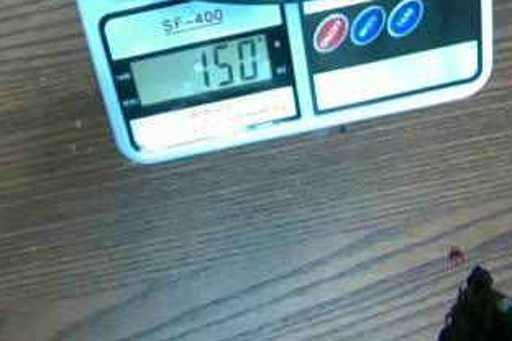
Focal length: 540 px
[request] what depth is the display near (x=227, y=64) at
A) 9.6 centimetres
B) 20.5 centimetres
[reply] B
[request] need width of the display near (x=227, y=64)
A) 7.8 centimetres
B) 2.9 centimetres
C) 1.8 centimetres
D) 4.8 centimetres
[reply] C
